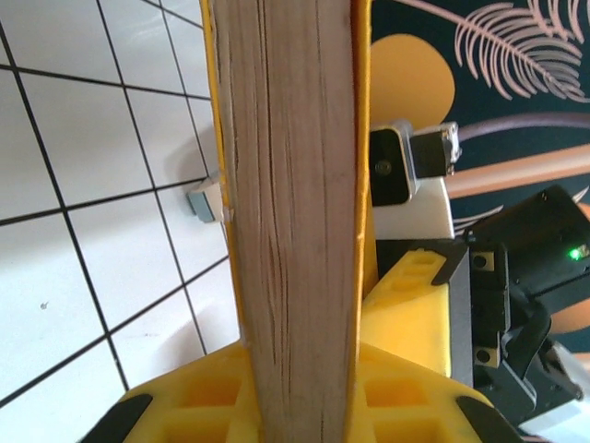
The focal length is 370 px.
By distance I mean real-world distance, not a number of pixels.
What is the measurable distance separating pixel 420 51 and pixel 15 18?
545 millimetres

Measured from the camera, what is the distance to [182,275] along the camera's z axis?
37.1 centimetres

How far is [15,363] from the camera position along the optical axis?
0.22 m

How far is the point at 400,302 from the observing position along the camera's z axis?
12.4 centimetres

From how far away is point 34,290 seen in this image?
23.5cm

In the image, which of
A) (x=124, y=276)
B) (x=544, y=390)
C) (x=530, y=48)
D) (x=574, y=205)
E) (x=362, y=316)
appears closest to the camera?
(x=362, y=316)

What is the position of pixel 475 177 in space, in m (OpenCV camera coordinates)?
(0.306, -0.077, 0.610)

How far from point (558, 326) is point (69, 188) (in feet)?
2.30

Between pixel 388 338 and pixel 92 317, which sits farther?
pixel 92 317

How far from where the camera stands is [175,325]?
349 millimetres

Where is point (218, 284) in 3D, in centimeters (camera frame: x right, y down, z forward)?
(-8.7, 7.2, 42.8)

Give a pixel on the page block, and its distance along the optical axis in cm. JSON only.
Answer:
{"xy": [295, 232], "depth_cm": 5.0}

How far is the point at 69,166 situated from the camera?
274mm

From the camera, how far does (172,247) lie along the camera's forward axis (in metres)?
0.37

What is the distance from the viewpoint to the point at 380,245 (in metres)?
0.20

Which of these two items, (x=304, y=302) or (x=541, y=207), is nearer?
(x=304, y=302)

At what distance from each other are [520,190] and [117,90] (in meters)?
0.60

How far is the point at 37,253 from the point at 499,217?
309 mm
